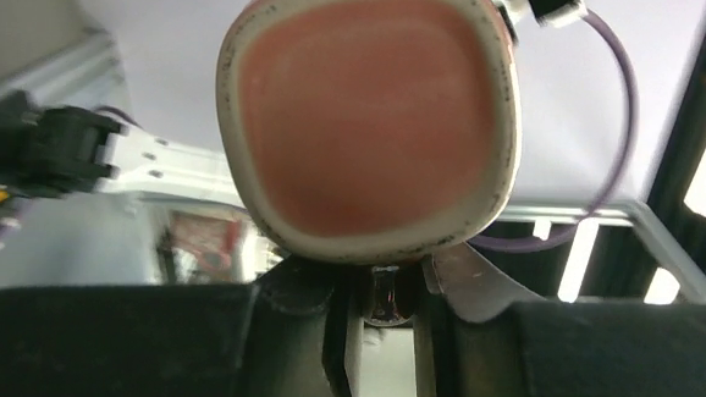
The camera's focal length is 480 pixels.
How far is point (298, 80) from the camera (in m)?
0.08
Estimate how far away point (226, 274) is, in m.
1.13
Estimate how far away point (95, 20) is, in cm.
72.1
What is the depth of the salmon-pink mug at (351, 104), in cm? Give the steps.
Real size ≈ 4.9 cm
Edge pixels: (218, 122), (515, 82)
Apparent size = √((515 - 218)² + (122 - 82)²) = 300 px
Depth = focal length · real size / apparent size = 480 · 4.9 / 300 = 7.8 cm
